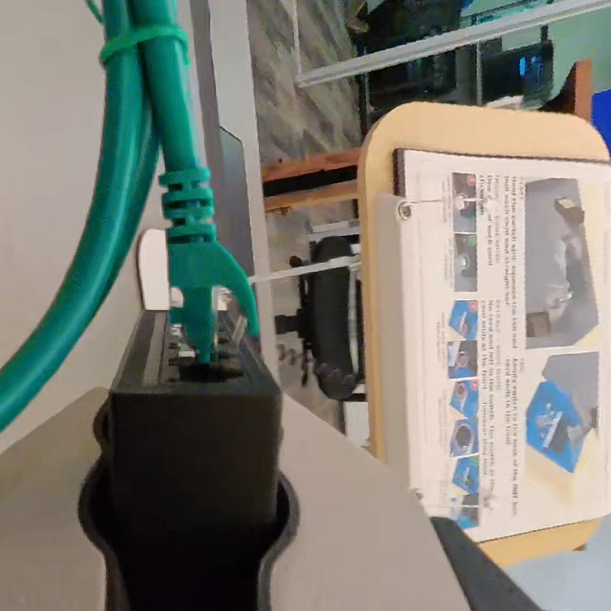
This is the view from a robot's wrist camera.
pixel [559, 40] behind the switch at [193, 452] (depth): 5953 mm
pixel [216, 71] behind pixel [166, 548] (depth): 581 mm
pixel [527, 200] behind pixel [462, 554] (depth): 441 mm
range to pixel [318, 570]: 78 mm
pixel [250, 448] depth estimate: 83 mm
